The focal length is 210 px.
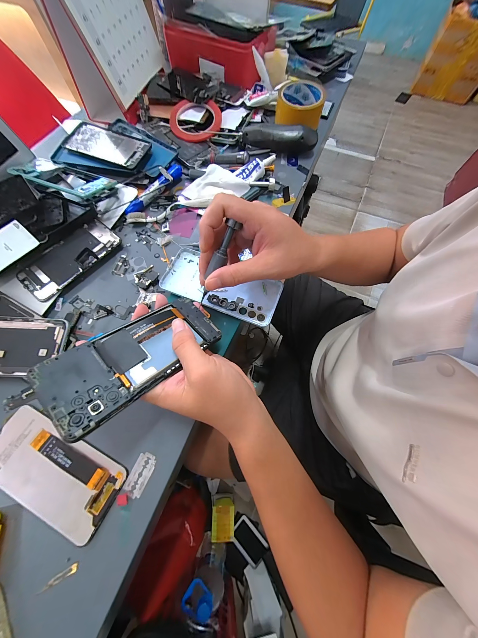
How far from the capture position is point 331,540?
20.6 cm

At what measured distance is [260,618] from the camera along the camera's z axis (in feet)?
2.185

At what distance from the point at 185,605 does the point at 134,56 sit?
120.8 centimetres

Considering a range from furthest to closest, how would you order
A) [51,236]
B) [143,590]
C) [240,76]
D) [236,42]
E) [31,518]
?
[143,590]
[240,76]
[236,42]
[51,236]
[31,518]

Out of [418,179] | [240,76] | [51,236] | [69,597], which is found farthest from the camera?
[418,179]

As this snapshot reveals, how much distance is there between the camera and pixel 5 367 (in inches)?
9.94

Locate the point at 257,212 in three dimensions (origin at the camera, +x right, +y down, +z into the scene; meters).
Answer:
(0.018, -0.104, 0.203)

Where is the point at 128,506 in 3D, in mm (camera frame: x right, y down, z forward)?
(-117, 199, 221)

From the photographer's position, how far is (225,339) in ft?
0.894

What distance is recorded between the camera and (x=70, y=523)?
212 mm

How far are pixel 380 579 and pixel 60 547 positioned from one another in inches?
12.77

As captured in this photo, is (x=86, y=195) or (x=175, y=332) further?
(x=86, y=195)

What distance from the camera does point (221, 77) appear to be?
48.5cm

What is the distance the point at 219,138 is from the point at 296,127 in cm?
15.2

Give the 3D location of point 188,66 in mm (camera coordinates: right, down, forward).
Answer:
(-121, -603, 498)

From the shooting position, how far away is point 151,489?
22.7 centimetres

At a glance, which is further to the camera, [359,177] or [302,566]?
[359,177]

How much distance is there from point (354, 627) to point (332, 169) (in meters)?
1.901

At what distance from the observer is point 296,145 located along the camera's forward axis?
0.401 meters

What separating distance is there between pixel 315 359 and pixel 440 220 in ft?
0.988

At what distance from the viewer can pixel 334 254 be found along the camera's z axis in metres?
0.272

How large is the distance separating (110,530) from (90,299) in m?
0.278
